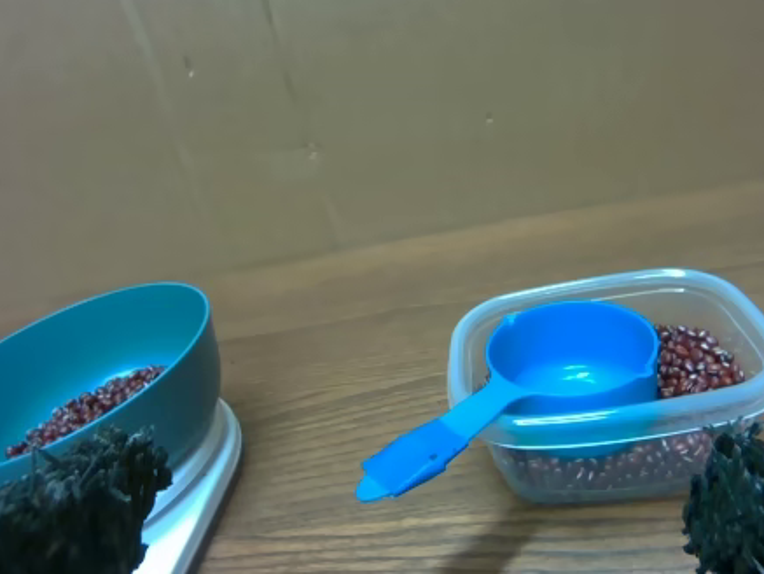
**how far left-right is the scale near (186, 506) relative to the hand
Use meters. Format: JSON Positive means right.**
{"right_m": -0.138}

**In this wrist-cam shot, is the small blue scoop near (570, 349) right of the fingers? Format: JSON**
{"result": true}

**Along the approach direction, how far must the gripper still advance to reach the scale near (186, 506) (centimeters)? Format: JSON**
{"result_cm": 15.5}

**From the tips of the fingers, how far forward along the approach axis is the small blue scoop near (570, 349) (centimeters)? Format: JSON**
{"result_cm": 20.8}

